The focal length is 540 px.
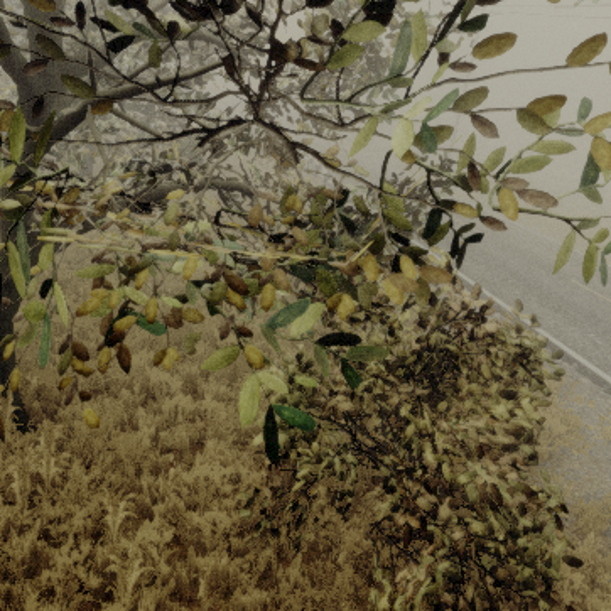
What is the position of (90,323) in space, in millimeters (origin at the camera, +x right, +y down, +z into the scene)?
(-3679, 253, 9199)

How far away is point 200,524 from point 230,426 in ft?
5.28

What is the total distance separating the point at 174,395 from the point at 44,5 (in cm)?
659

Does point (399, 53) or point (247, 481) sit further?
point (247, 481)

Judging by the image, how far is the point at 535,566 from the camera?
4794 millimetres

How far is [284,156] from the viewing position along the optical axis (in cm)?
244

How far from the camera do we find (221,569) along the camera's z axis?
5.78 m

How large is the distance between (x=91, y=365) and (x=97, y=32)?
6977 mm

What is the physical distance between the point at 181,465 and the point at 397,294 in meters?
5.82

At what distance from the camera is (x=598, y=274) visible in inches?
719

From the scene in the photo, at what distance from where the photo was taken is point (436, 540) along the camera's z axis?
4786mm

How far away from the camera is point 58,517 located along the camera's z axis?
5784mm

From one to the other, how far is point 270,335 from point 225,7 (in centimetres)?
140

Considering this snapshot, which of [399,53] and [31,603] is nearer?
[399,53]

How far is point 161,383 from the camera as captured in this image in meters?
8.82

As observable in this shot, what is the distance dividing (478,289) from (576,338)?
8.75 meters

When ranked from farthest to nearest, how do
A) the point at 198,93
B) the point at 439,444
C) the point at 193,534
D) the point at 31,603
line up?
1. the point at 198,93
2. the point at 193,534
3. the point at 31,603
4. the point at 439,444

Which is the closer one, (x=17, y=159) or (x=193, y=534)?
(x=17, y=159)

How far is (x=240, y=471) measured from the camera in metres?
6.62

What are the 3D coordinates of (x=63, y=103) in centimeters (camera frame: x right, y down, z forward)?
(-304, -253, 632)

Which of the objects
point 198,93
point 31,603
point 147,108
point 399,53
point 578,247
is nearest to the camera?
point 399,53

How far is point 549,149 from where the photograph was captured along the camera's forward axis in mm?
2163

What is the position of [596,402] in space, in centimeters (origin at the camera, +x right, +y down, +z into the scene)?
(525, 166, 1045)
